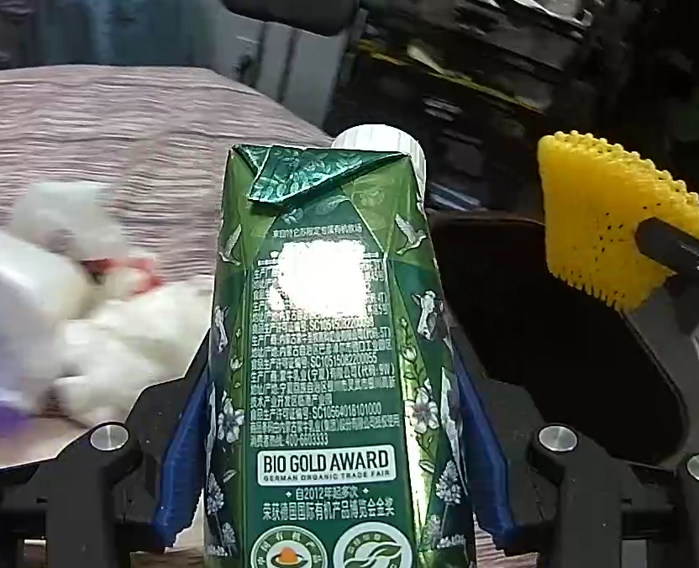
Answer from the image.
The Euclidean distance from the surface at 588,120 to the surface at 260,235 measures 309.4 cm.
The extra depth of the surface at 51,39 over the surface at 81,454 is 59.6 cm.
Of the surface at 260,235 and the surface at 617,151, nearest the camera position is the surface at 260,235.
